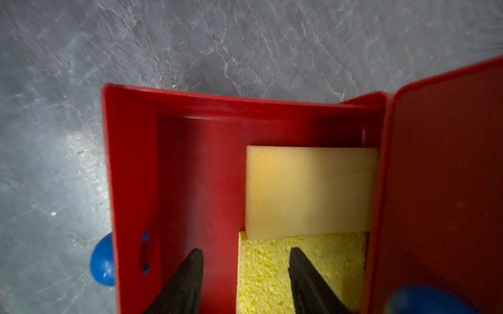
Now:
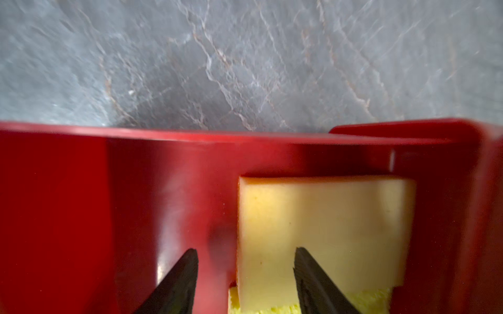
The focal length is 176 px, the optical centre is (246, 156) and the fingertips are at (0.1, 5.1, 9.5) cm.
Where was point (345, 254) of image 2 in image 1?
[324, 201]
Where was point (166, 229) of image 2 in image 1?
[196, 183]
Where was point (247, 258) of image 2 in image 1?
[252, 199]
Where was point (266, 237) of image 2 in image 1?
[266, 185]
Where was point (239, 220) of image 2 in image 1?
[246, 177]
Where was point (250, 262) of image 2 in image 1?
[254, 203]
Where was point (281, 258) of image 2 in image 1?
[277, 200]
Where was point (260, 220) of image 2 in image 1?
[261, 172]
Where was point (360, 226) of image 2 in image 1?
[335, 181]
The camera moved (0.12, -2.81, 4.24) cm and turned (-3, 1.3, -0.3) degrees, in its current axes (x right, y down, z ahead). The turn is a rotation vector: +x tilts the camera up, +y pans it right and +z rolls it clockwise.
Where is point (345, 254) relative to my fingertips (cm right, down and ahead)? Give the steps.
In image 1: (324, 201)
Lens distortion: small
Without the rotation = (324, 201) rotated by (3, -1.3, 0.3) degrees = (318, 191)
Parallax in y = 191 − 254 = -63 px
Pixels from centre = 191 − 156 = 35 px
Depth = (focal length × move down − pixels from centre × move ahead) ÷ parallax = (176 × (-2.81) − 35 × 4.24) ÷ (-63) = (-494.56 − 148.4) ÷ (-63) = -642.96 ÷ (-63) = 10.2 cm
Right of the camera ≈ 5.7 cm
Down from the camera ≈ 5.3 cm
Offset = (right, down, depth) − fingertips = (5.7, 5.3, 10.2) − (0.1, 5.1, 9.5) = (5.6, 0.2, 0.7) cm
Between the fingers? no
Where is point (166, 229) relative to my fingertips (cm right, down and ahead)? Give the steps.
In image 1: (196, 183)
Lens distortion: small
Without the rotation = (196, 183) rotated by (3, -1.3, 0.3) degrees = (192, 174)
Parallax in y = 174 − 229 = -55 px
Pixels from centre = 174 − 156 = 18 px
Depth = (focal length × move down − pixels from centre × move ahead) ÷ parallax = (176 × (-2.81) − 18 × 4.24) ÷ (-55) = (-494.56 − 76.32) ÷ (-55) = -570.88 ÷ (-55) = 10.4 cm
Right of the camera ≈ -4.7 cm
Down from the camera ≈ 4.1 cm
Offset = (right, down, depth) − fingertips = (-4.7, 4.1, 10.4) − (0.1, 5.1, 9.5) = (-4.8, -1.0, 0.9) cm
Between the fingers? maybe
